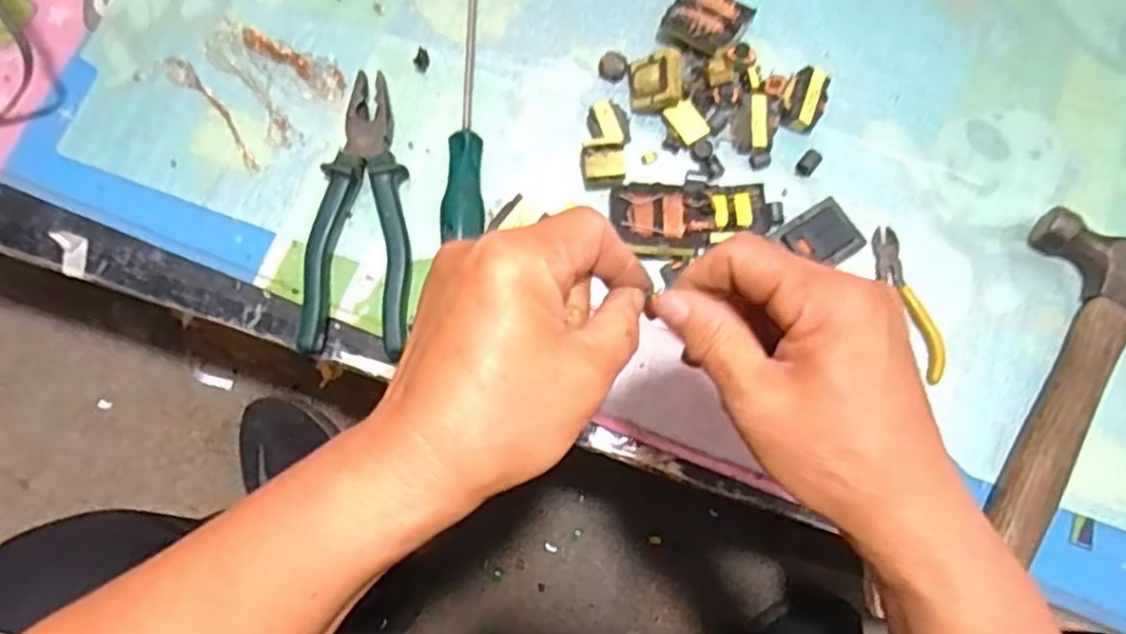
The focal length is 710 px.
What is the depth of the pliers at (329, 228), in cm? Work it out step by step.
Opposite edges: (379, 72), (305, 354)
Physical size across the view: about 19.9 cm
Apparent size = sqrt((379 - 305)^2 + (354 - 72)^2) = 292 px
Depth = focal length * physical size / apparent size = 710 * 19.9 / 292 = 48.4 cm
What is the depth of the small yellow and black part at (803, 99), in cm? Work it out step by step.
Opposite edges: (815, 66), (794, 131)
Physical size across the view: about 4.8 cm
Apparent size = sqrt((815 - 794)^2 + (131 - 66)^2) = 68 px
Depth = focal length * physical size / apparent size = 710 * 4.8 / 68 = 50.1 cm
